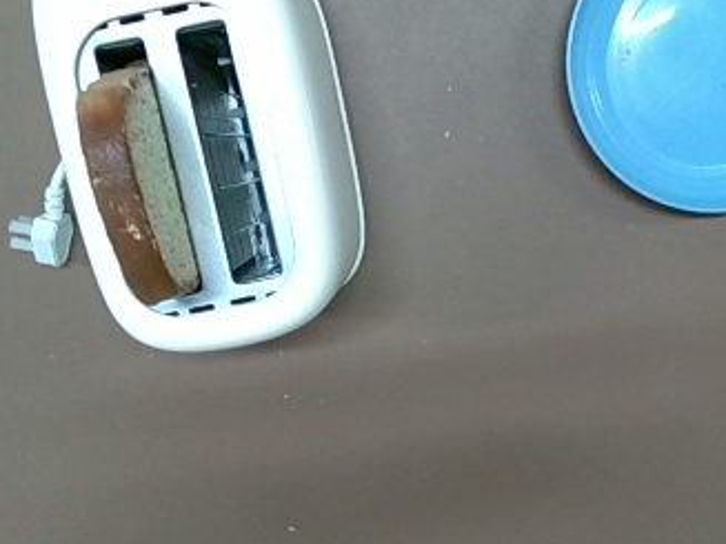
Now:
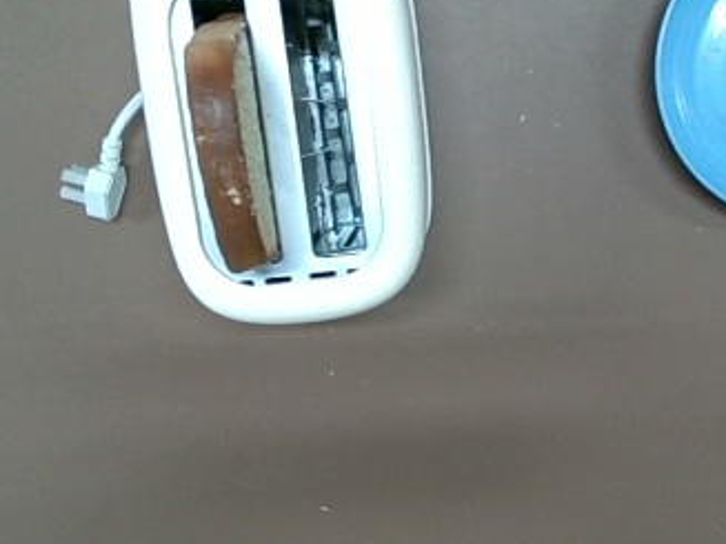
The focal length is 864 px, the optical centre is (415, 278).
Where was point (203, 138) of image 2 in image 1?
[99, 181]
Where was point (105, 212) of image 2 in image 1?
[53, 258]
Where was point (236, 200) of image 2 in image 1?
[136, 236]
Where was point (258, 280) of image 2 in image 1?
[182, 311]
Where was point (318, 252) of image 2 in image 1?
[243, 279]
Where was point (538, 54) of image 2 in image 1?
[456, 71]
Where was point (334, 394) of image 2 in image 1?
[290, 416]
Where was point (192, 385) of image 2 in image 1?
[153, 418]
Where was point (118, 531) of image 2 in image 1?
out of view
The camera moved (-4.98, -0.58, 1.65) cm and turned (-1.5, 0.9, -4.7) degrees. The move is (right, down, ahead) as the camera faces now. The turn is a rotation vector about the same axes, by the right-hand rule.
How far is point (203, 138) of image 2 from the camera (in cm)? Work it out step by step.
Same point in image 1: (99, 181)
Lens distortion: small
Corrected for the turn = (99, 181) rotated by (1.5, -0.9, 4.7) degrees = (92, 131)
Shift in x = 92 - 203 = -111 px
Pixels from centre = 92 - 415 = -323 px
Depth = (focal length * move right - pixels from centre * move ahead) / shift = (864 * (-4.98) - (-323) * 1.65) / (-111) = (-4302.72 - (-532.95)) / (-111) = -3769.77 / (-111) = 34.0 cm
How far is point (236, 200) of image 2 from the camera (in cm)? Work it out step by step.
Same point in image 1: (136, 236)
Lens distortion: small
Corrected for the turn = (136, 236) rotated by (1.5, -0.9, 4.7) degrees = (126, 190)
Shift in x = 126 - 236 = -110 px
Pixels from centre = 126 - 415 = -289 px
Depth = (focal length * move right - pixels from centre * move ahead) / shift = (864 * (-4.98) - (-289) * 1.65) / (-110) = (-4302.72 - (-476.85)) / (-110) = -3825.87 / (-110) = 34.8 cm
